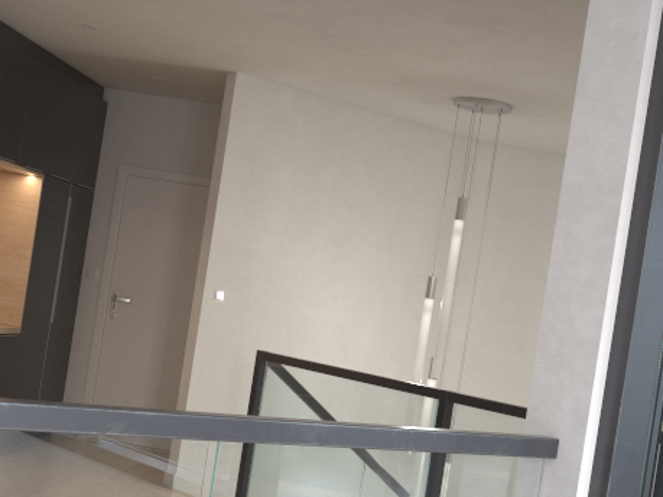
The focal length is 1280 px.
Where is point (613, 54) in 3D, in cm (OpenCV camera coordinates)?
(71, -49, 322)

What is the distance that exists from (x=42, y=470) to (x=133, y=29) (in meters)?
5.37

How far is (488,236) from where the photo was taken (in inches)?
381

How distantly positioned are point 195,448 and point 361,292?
658cm

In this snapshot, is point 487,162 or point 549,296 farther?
point 487,162

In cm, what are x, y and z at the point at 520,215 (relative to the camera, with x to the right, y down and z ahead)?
(143, -24, 965)

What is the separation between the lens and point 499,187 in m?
9.68

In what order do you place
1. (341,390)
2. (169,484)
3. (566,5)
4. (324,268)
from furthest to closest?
(324,268) → (341,390) → (566,5) → (169,484)

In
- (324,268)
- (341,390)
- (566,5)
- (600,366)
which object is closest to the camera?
(600,366)

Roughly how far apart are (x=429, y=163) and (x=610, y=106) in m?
6.20

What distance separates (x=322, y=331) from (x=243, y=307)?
70 cm

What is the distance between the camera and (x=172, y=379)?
984cm

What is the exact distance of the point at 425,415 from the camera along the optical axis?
6284mm

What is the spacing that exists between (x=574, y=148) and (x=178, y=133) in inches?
273

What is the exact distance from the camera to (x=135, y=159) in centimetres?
997

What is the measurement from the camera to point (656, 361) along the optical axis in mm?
3164

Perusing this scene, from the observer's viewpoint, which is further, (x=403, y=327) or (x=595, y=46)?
(x=403, y=327)

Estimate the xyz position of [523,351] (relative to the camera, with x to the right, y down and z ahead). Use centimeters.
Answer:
(145, 78, 959)

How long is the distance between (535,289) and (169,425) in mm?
7395

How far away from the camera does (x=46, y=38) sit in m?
8.14

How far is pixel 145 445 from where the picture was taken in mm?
2440

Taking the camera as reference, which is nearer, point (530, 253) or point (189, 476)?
point (189, 476)

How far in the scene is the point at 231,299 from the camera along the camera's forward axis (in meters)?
8.37
